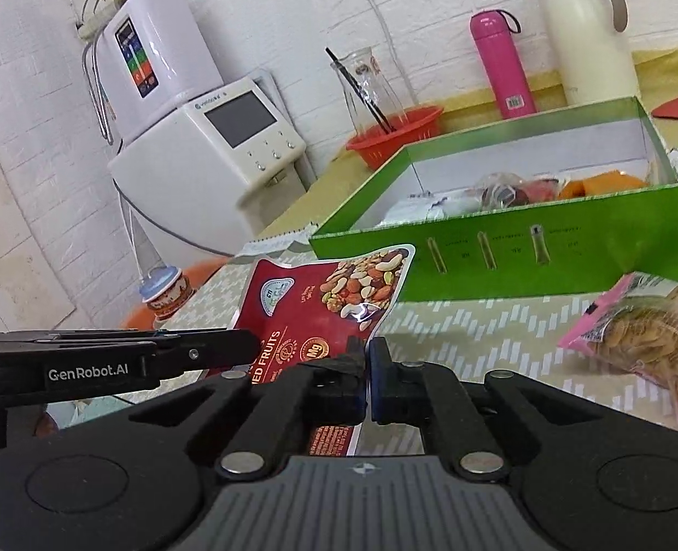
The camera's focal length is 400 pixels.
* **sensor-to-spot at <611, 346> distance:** 159 millimeters
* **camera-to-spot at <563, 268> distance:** 227 millimeters
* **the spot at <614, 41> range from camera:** 418 millimeters
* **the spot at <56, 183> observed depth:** 877 millimeters
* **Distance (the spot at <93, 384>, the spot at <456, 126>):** 733 millimeters
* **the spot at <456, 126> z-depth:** 705 millimeters
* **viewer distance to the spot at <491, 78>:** 588 millimeters
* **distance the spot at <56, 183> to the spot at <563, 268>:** 1130 millimeters
